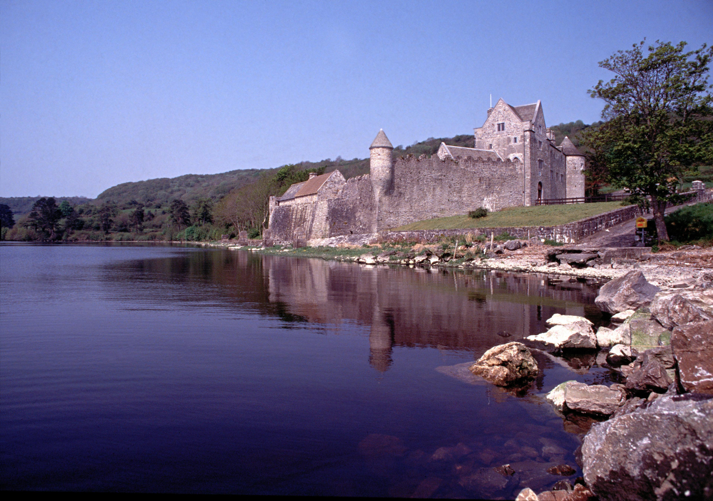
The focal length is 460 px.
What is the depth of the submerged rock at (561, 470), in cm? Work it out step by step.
Opposite edges: (547, 468), (575, 472)
Real size ≈ 26.4 cm
Size in the image = sqrt((575 - 547)^2 + (472 - 468)^2) = 28 px
Depth = focal length * real size / size in the image = 460 * 26.4 / 28 = 433.7 cm
